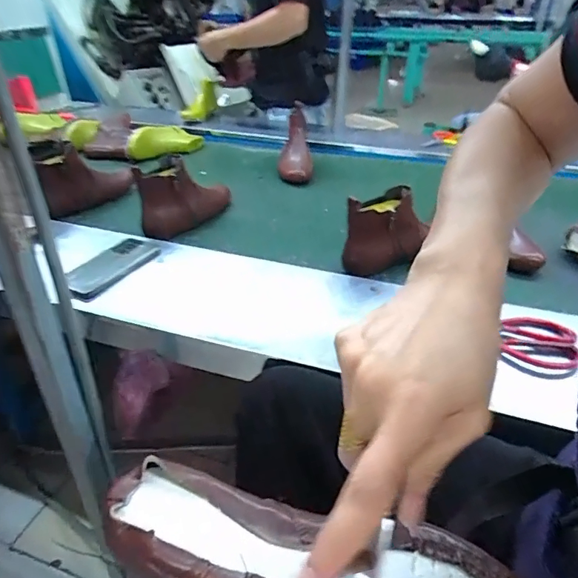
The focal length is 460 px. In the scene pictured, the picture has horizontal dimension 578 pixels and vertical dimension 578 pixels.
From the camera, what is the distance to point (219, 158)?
140.8cm

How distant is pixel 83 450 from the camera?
59.1 centimetres

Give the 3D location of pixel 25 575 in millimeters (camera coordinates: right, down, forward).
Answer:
(-629, 684, 1089)

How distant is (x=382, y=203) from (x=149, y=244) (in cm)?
41.6

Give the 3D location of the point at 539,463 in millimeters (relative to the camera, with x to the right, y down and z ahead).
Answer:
(193, 134, 351)

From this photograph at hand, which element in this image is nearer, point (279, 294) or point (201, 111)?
point (279, 294)

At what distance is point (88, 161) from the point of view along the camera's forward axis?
131.5 cm

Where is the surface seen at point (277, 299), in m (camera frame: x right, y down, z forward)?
(-0.020, 0.018, 0.780)

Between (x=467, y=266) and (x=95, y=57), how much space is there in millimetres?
2429

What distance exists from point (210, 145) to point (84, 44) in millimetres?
1192

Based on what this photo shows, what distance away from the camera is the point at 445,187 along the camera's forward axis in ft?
1.002

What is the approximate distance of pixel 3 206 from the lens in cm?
42.9

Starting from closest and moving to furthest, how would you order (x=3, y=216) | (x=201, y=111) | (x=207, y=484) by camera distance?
(x=207, y=484)
(x=3, y=216)
(x=201, y=111)

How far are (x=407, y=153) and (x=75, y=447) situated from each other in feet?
3.836

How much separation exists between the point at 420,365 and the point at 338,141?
1.358 metres

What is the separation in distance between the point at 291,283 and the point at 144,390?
0.470m

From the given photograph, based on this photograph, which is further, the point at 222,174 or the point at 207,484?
the point at 222,174

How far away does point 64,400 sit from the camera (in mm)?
569

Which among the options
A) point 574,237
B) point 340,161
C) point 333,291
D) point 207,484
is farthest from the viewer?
point 340,161

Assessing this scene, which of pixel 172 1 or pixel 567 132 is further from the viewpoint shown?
pixel 172 1

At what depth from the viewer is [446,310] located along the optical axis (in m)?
0.224

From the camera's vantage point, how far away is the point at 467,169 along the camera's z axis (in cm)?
31.2

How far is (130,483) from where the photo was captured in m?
0.289
